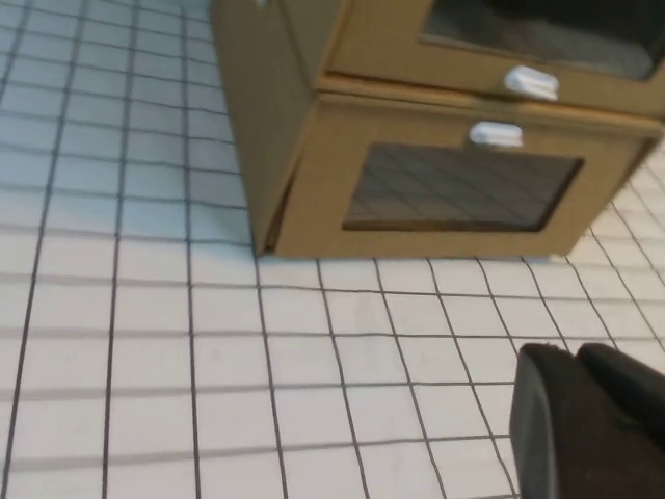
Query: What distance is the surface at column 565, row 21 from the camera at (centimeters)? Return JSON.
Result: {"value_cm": 39.3}
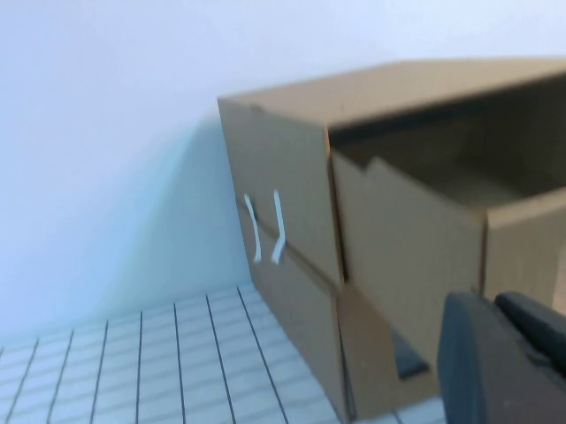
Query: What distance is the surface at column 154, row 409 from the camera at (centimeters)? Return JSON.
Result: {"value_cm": 55.9}
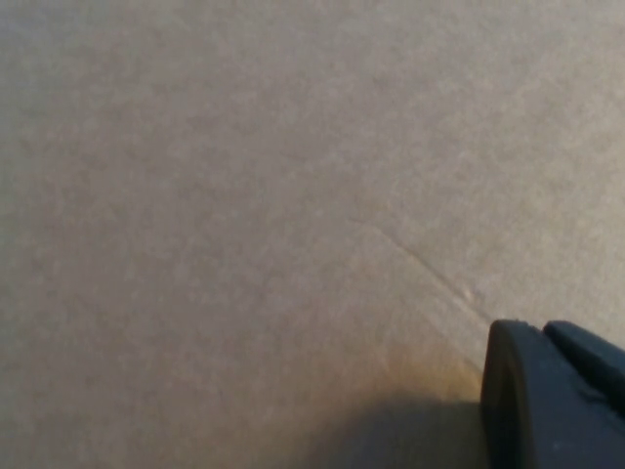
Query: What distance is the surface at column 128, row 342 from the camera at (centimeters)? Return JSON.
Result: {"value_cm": 12.2}
